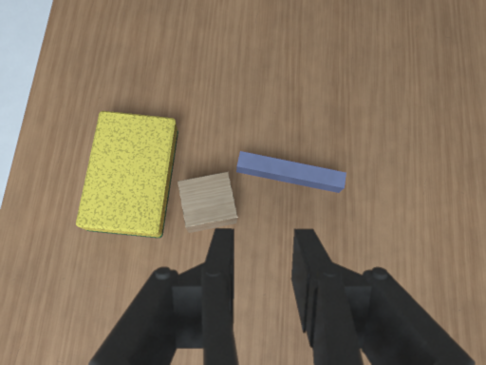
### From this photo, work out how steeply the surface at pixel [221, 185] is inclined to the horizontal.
0°.

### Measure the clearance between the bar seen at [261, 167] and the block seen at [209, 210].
1.1 cm.

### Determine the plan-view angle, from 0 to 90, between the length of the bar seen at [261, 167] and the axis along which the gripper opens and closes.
11°.

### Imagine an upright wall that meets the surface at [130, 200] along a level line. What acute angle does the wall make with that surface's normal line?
0°.

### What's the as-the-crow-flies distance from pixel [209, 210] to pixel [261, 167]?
5.8 cm.

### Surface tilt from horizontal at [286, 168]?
0°.

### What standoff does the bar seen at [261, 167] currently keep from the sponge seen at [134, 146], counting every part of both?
5.4 cm.

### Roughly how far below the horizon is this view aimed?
74°.

